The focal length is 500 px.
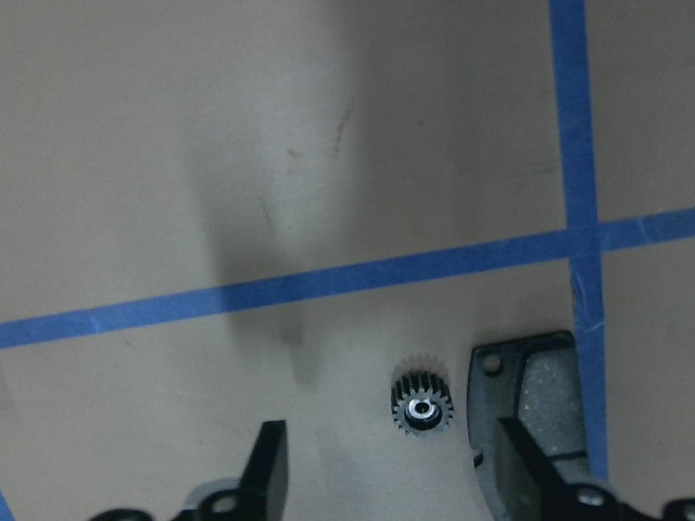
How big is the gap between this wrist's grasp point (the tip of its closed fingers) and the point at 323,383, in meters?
0.04

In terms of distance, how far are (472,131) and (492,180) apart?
0.02m

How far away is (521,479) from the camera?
0.424 feet

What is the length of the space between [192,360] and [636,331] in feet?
0.52

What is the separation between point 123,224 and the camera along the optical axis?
0.17m

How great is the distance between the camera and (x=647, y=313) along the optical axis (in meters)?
0.17

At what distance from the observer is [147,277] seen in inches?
6.83

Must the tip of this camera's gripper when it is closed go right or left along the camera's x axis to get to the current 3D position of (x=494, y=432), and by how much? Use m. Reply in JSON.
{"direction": "right", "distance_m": 0.040}

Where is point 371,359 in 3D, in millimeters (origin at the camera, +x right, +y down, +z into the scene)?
(8, 35, 181)

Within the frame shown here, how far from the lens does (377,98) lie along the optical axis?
15.3 cm

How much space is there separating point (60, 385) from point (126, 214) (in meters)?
0.07

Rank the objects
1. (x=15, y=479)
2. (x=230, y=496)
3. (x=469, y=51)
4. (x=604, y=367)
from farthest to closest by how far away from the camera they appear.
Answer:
1. (x=15, y=479)
2. (x=604, y=367)
3. (x=469, y=51)
4. (x=230, y=496)

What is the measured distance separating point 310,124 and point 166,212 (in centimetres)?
5.6

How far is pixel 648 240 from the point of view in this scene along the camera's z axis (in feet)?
0.54

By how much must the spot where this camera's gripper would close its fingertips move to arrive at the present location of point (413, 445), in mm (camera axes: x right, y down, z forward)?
(12, 13, 33)

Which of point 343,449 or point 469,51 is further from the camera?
point 343,449

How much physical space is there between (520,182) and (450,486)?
12.1 centimetres

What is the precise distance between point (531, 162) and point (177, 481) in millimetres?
178

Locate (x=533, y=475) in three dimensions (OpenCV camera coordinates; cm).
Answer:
(4.4, 5.1, 12.0)

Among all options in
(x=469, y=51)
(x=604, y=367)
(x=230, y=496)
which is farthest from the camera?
(x=604, y=367)

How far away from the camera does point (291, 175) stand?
0.16 meters

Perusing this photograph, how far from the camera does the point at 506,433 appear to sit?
142mm

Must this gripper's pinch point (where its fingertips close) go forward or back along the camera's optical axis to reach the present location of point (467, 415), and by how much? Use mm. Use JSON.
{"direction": "forward", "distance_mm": 23}

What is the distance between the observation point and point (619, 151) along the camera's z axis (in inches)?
6.14

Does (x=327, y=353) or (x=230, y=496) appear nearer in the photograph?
(x=230, y=496)

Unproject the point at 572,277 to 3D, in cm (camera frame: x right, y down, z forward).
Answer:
(7.5, 0.5, 16.9)

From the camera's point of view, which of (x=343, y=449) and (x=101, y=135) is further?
(x=343, y=449)
